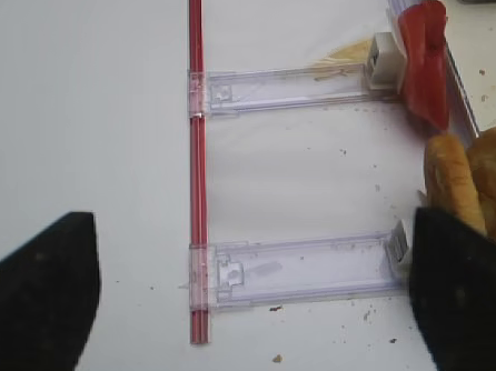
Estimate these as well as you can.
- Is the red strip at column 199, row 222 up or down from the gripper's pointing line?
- down
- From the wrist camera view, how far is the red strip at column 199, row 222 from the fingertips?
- around 0.237m
